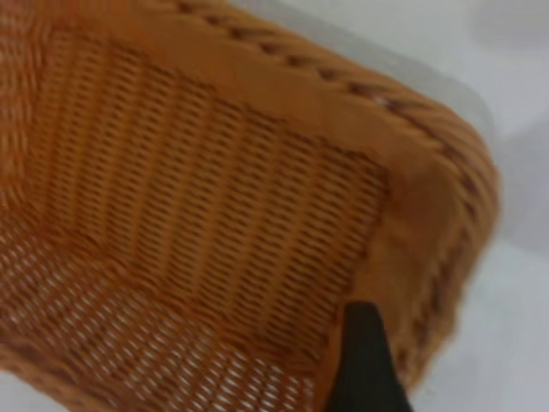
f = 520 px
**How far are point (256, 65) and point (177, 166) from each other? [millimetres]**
~107 mm

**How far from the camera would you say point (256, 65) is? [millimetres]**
Roughly 215 mm from the viewpoint.

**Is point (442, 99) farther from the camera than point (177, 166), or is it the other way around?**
Farther: point (177, 166)

